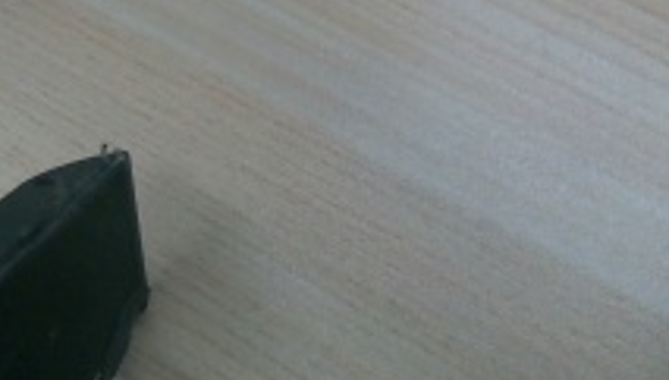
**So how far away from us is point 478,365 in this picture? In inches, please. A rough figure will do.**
~4 in

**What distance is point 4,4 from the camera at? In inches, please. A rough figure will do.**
~5 in

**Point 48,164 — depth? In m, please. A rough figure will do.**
~0.11 m

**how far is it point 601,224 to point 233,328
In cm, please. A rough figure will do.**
~6 cm

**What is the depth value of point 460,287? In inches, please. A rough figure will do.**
~4 in

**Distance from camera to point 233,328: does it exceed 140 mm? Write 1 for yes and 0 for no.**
0

